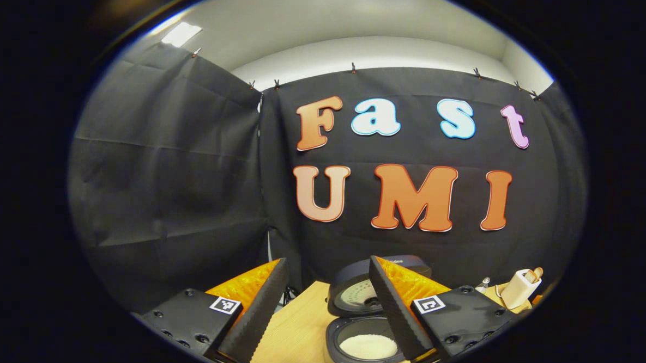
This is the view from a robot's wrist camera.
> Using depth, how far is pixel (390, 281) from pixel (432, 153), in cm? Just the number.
71.4
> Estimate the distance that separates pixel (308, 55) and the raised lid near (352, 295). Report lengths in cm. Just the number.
149.5
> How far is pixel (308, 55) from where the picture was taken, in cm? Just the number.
96.1
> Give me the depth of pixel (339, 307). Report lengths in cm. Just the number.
29.5
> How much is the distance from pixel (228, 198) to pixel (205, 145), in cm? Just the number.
32.5
